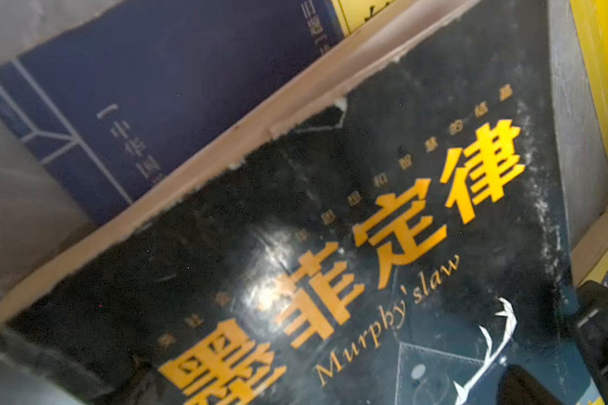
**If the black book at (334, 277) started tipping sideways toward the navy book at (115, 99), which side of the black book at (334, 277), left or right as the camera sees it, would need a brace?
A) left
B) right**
A

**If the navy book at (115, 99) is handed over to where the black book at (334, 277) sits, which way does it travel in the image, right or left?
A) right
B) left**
A

